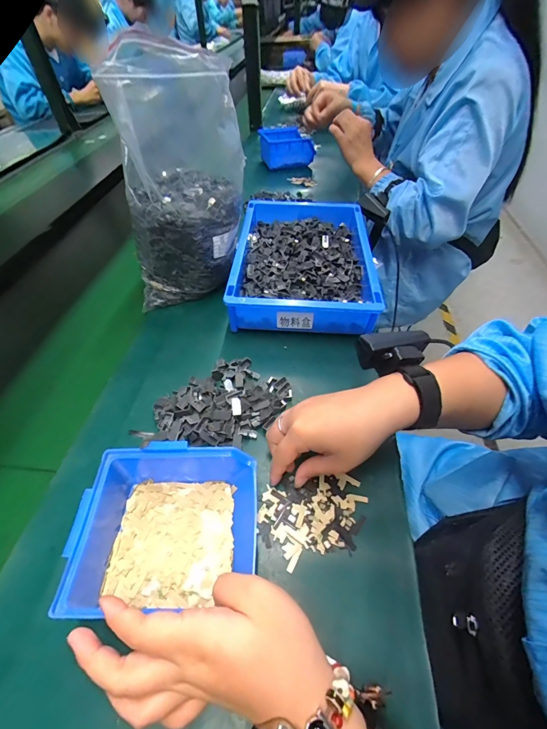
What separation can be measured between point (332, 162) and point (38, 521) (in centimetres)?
102.8

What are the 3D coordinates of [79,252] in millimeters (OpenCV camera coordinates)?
(-424, -246, 717)

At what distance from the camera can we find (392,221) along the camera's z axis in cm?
64.2

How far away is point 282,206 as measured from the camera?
2.048 ft

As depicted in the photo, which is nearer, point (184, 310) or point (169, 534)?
point (169, 534)

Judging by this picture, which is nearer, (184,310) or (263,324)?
(263,324)

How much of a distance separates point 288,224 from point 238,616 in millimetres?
594

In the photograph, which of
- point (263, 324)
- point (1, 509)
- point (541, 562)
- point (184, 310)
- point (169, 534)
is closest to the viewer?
point (541, 562)

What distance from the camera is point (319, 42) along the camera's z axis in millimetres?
2006

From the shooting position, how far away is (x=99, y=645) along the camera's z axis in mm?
205

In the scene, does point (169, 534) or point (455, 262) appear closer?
point (169, 534)

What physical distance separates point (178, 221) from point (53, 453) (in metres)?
0.312

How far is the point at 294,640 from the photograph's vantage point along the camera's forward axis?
7.66 inches

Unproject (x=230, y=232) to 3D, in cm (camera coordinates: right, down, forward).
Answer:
(-6.4, -19.3, 48.0)

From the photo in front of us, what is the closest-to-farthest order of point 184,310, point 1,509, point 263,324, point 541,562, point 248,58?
point 541,562 → point 1,509 → point 263,324 → point 184,310 → point 248,58

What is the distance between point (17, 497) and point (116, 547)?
0.134 meters

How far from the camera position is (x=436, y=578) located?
32.6cm

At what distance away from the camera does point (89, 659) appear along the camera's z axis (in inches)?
7.81

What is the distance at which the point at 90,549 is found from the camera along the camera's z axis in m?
0.279

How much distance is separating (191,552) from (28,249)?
0.727m

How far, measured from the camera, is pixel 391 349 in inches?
12.63

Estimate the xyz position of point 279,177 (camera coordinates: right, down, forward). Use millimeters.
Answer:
(16, -520, 911)
